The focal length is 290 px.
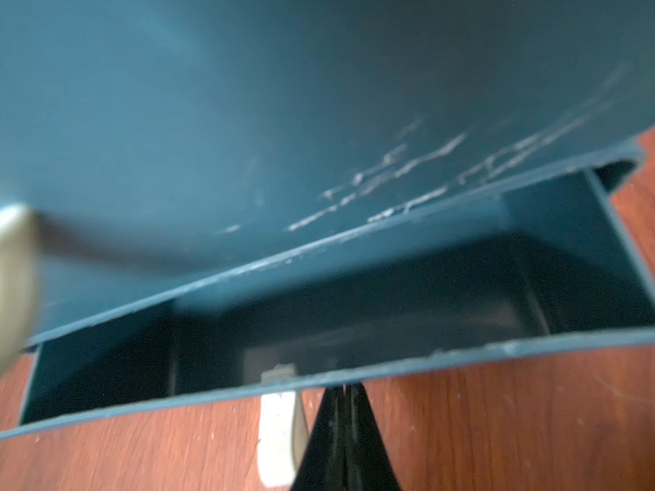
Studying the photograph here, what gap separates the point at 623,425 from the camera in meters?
0.084

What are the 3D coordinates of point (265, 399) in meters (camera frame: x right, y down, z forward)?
(-0.029, 0.069, 0.142)

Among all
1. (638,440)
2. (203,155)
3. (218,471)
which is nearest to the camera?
(203,155)

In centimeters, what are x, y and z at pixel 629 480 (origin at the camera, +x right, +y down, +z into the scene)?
(9.1, 6.6, 8.0)

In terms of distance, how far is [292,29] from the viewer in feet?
0.121

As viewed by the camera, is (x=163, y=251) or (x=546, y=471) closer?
(x=163, y=251)

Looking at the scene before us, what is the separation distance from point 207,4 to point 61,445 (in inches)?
10.56

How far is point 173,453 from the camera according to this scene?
0.522ft

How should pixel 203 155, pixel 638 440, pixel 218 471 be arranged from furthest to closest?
pixel 218 471
pixel 638 440
pixel 203 155

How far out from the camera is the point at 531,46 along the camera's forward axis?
0.128 ft

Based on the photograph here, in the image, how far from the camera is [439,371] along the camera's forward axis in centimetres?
11.0

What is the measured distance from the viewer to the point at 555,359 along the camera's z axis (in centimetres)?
9.6

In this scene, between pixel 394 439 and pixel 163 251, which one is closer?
pixel 163 251

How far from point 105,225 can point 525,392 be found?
0.130 m

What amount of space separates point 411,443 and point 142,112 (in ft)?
0.405

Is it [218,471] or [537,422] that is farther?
[218,471]

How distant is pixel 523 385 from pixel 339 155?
103 millimetres

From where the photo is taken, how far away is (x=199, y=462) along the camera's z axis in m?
0.150

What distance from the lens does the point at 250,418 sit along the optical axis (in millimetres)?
144

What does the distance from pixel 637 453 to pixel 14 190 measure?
6.44 inches

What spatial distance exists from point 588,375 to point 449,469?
0.056 meters

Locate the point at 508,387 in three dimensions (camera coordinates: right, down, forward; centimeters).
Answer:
(6.5, 4.8, 9.9)

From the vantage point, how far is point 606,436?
8.5cm
